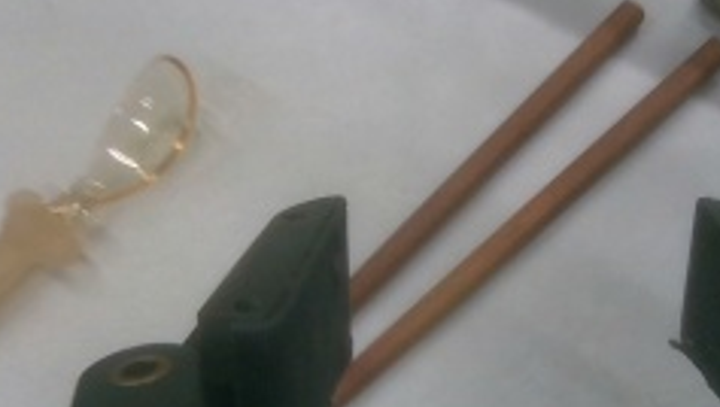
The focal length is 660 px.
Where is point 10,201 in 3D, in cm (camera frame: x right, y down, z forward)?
(-9.2, 0.0, 19.1)

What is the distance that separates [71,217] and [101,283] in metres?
0.020

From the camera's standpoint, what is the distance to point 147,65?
0.203 metres

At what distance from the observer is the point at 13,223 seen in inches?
7.26

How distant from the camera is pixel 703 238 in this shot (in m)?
0.088

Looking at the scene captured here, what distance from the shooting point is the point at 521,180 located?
166 mm

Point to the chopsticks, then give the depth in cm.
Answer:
(545,208), 16.0 cm

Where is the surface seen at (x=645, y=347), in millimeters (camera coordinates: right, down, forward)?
(66, 33, 145)

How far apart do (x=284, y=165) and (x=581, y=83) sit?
0.083m

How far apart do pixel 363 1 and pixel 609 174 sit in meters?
0.088

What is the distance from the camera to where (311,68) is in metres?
0.191

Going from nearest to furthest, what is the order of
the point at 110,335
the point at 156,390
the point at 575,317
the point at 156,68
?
the point at 156,390 < the point at 575,317 < the point at 110,335 < the point at 156,68

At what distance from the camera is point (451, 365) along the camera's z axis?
15.3 cm

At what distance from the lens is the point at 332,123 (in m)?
0.183

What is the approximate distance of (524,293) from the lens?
0.155m

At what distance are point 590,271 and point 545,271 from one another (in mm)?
11

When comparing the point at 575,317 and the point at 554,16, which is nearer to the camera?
the point at 575,317

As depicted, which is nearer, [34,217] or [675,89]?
[675,89]
